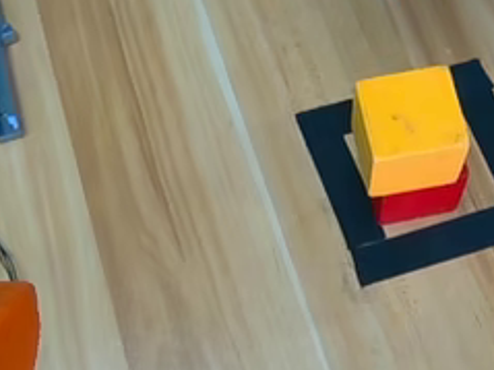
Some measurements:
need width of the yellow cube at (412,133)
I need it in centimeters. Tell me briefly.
4.5cm or so.
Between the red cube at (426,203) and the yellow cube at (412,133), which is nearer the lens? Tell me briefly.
The yellow cube, by the look of it.
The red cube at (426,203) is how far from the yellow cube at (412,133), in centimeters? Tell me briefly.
Around 6.3cm.
